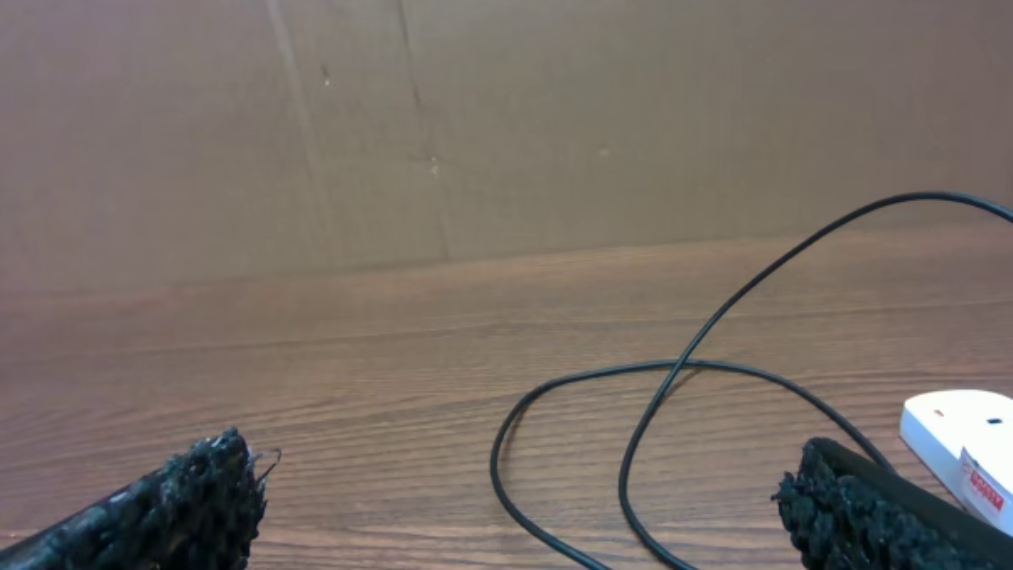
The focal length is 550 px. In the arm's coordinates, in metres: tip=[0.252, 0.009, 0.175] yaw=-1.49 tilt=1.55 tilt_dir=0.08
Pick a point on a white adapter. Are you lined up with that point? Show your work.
White adapter: at (998, 452)
Spot straight below the gripper: below the image
Offset right in the image ≈ 0.196 m
Offset up in the image ≈ 0.118 m
Image right, in the arm's axes = (cos(yaw), sin(yaw)) = (cos(-1.49), sin(-1.49)) = (0.081, -0.997)
Image up, in the arm's axes = (-sin(yaw), cos(yaw)) = (0.997, 0.081)
Move = offset right * image right + offset up * image up = 0.196 * (0.081, -0.997) + 0.118 * (0.997, 0.081) = (0.134, -0.186) m
Goal = tip + move = (0.252, 0.009) + (0.134, -0.186) = (0.386, -0.177) m
Length of the move = sqrt(0.134^2 + (-0.186)^2) = 0.229 m
Lined up (within 0.02 m)? 0.229 >= 0.02, so no
